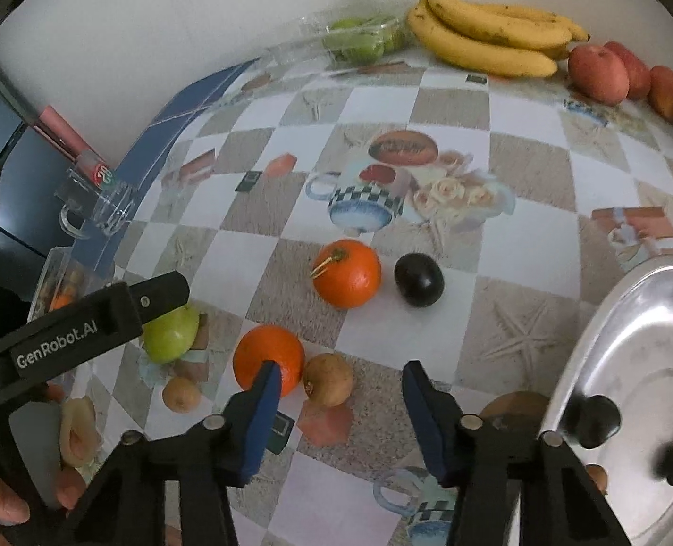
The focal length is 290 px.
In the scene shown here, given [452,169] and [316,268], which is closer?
[316,268]

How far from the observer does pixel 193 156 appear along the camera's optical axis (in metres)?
0.30

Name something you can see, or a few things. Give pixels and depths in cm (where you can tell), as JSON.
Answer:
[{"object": "dark plum", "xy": [419, 280], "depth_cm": 13.6}, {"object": "orange", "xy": [265, 343], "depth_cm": 13.8}, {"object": "small brown fruit", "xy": [328, 378], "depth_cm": 13.0}, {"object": "steel plate", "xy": [646, 346]}]

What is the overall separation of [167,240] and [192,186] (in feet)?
0.22

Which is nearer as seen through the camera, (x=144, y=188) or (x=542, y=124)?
(x=542, y=124)

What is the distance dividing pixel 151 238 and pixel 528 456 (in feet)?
1.14

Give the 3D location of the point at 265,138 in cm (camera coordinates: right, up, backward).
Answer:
(-7.2, 13.8, -26.6)

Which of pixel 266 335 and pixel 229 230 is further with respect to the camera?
pixel 229 230

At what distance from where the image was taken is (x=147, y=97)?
0.57 meters

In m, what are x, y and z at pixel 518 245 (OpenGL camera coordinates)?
(0.108, 0.018, -0.147)

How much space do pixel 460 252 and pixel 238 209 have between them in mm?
179

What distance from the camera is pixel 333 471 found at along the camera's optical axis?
0.13m

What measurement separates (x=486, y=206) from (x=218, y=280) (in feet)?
0.64

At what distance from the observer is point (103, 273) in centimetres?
29.1

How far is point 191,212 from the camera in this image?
0.26 metres

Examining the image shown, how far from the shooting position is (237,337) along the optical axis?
0.18 meters

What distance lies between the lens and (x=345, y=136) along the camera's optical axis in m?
0.23

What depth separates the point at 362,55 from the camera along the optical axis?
0.27 meters
